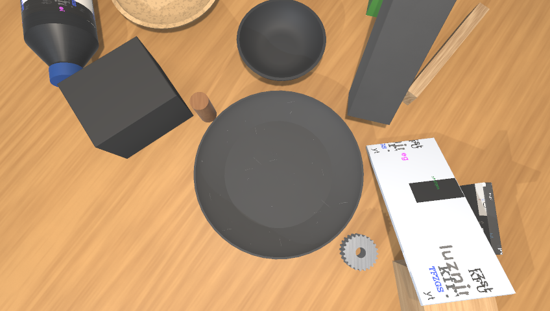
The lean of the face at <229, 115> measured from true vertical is 51°.
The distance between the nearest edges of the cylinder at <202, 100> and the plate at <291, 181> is 0.7 centimetres.
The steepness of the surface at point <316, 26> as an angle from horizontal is 65°.
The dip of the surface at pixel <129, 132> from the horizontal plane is 90°.
